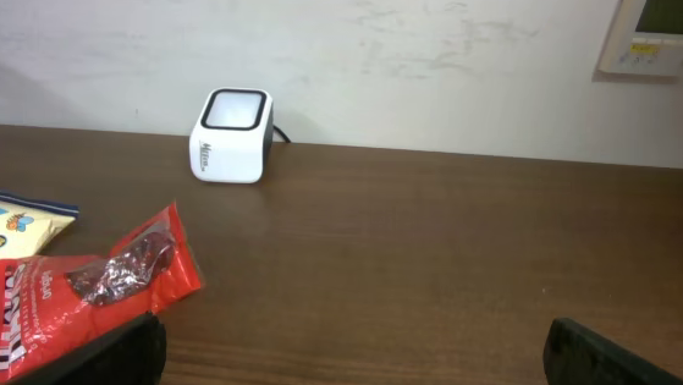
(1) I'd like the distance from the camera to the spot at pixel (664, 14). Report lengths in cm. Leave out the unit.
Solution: 49.7
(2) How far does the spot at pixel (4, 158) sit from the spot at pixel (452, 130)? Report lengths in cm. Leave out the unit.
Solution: 62.9
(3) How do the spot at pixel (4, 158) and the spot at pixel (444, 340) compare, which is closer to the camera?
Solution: spot at pixel (444, 340)
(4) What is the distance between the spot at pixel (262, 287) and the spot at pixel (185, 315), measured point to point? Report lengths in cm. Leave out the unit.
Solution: 6.5
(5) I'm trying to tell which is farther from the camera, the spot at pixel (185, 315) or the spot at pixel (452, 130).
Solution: spot at pixel (452, 130)
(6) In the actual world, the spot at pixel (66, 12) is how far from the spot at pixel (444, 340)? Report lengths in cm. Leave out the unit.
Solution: 63.9
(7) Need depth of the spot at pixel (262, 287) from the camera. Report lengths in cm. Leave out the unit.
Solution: 34.8
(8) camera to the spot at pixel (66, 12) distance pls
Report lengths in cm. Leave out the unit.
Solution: 55.6
